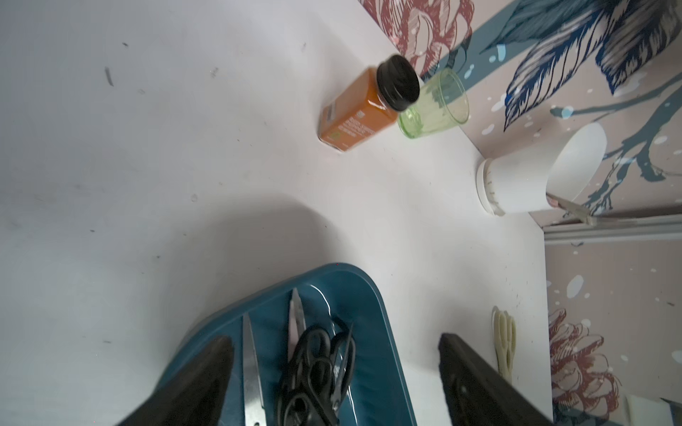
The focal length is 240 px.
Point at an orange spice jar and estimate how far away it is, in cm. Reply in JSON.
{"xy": [382, 92], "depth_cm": 20.5}
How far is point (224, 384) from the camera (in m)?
0.089
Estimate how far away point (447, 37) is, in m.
0.419
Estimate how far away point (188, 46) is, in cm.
20.9
